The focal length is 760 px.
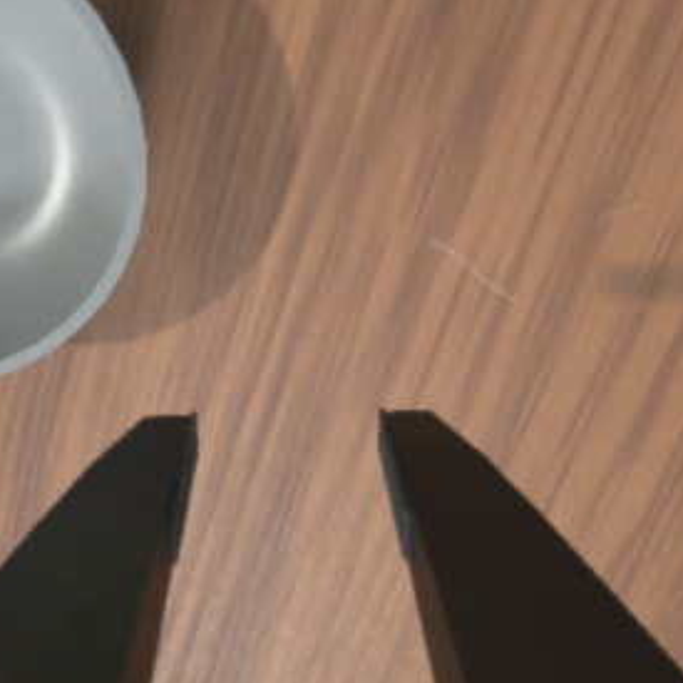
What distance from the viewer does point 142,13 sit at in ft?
0.498

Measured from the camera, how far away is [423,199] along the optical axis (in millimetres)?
175

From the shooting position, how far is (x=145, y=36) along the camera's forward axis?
0.505 feet

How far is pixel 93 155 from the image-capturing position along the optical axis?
0.154 metres

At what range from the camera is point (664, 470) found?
0.213 meters

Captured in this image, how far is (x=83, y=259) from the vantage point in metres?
0.158

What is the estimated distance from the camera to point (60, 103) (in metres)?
0.153
